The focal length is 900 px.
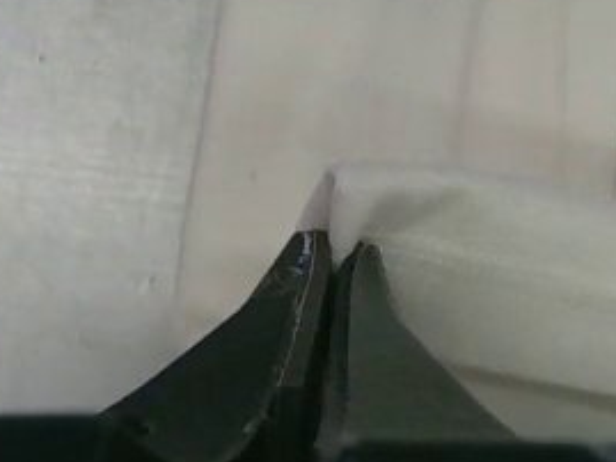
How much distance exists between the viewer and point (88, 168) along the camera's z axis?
0.853 ft

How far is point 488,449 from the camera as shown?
0.03 metres

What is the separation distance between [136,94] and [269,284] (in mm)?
157

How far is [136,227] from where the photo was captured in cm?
26.2

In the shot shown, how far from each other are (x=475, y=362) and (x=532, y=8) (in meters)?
0.13

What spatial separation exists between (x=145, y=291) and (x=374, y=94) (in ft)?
0.30

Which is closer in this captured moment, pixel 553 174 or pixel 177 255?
pixel 177 255

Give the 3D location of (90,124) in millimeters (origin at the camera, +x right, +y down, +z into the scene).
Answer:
(-62, -31, 261)

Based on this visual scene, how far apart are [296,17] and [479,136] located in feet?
0.23

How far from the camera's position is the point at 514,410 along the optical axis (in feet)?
0.79

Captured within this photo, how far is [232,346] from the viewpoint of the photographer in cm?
9.8

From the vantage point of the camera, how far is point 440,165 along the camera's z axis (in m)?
0.28

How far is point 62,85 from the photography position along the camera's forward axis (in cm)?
25.9

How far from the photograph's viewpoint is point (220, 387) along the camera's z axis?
0.09 m

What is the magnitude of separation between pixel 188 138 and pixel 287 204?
0.04 m

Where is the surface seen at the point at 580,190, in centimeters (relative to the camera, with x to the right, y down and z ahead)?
(8.9, -1.3, 28.9)

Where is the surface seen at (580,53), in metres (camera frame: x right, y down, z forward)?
(0.091, -0.059, 0.291)

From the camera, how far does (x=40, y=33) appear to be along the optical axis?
25.9 centimetres

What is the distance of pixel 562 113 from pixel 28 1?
16.8 cm
